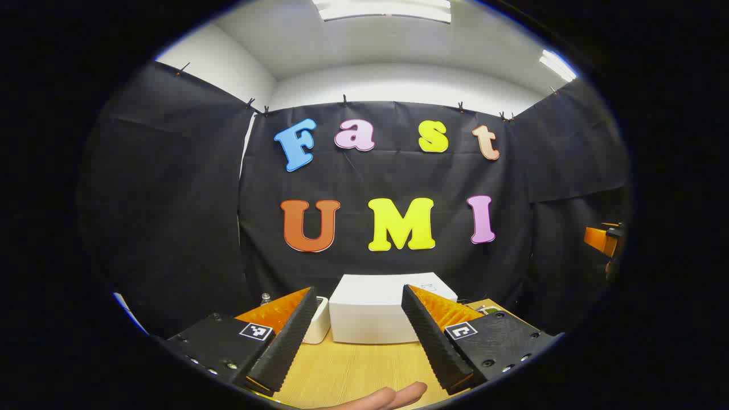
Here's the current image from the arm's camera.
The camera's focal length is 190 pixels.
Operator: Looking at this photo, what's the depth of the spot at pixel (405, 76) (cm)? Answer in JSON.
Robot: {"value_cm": 137.1}
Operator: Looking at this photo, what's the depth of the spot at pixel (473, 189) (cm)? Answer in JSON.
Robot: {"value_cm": 88.0}
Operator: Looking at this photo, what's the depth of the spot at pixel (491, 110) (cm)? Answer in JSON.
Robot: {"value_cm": 100.6}
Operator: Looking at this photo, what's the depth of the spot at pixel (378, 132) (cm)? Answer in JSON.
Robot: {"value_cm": 94.1}
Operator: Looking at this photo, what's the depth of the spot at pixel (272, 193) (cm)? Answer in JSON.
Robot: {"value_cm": 89.0}
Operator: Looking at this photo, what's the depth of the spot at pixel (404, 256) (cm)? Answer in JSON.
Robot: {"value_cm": 85.9}
